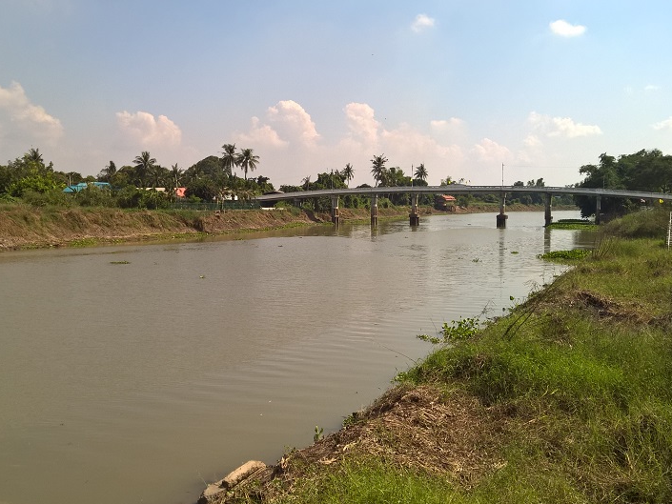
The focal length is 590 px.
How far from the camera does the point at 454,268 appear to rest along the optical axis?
3101 cm

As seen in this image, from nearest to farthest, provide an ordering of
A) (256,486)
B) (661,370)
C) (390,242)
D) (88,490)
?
(256,486)
(88,490)
(661,370)
(390,242)

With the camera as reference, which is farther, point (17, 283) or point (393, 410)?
point (17, 283)

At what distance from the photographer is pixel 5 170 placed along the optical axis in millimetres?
59307

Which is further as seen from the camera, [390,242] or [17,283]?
[390,242]

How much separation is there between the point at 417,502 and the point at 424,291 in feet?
57.5

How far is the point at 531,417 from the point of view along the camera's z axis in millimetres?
7296

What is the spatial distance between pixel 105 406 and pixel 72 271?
22.6 m

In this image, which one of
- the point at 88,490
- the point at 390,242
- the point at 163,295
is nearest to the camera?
the point at 88,490

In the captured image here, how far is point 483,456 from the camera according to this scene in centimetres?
637

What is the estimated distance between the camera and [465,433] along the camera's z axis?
276 inches

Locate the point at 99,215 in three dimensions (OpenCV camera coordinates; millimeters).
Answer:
(-23189, -3551, 57713)

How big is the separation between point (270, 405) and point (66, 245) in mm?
44468

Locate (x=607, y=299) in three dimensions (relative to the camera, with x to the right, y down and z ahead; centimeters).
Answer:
(673, 118, 1491)

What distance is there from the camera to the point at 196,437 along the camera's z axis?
8.44m

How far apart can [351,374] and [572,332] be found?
4186 millimetres

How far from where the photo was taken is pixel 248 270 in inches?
1221

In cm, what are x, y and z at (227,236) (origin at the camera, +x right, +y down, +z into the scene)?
(-1216, -170, 6610)

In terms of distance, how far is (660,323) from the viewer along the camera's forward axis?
39.9ft

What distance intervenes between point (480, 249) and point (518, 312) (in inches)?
1233

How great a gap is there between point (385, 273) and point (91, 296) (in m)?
13.2

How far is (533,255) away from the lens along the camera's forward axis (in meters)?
38.6

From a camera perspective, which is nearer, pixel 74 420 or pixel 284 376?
pixel 74 420
